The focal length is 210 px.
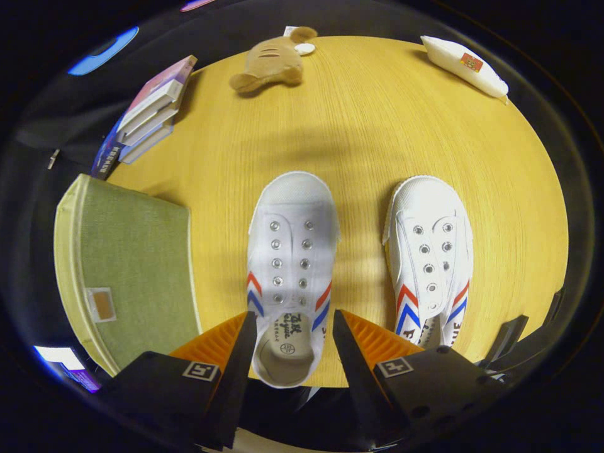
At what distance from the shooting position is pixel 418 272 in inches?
5.63

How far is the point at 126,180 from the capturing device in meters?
0.343

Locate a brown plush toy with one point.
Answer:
[270,63]

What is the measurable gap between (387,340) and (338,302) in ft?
0.371

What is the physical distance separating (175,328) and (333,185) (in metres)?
0.287

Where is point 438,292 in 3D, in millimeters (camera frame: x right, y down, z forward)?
(114, 61, 135)

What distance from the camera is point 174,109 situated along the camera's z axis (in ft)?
0.902

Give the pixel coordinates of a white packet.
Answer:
(465, 67)

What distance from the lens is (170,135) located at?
32.0 centimetres

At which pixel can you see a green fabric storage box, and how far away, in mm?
(131, 270), 162 mm

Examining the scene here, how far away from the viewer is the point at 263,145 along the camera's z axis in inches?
10.02

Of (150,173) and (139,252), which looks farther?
(150,173)

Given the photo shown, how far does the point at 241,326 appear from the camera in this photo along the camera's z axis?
115mm

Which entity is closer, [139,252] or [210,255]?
[139,252]

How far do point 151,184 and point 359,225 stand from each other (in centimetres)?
37.0

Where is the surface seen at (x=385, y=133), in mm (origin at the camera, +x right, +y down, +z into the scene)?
(102, -130, 211)

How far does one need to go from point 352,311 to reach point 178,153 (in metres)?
0.391

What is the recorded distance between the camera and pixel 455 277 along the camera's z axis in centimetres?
13.4

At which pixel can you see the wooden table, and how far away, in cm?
(390, 138), 20.9 cm

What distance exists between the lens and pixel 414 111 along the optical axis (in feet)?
0.666

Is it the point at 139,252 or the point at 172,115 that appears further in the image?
the point at 172,115
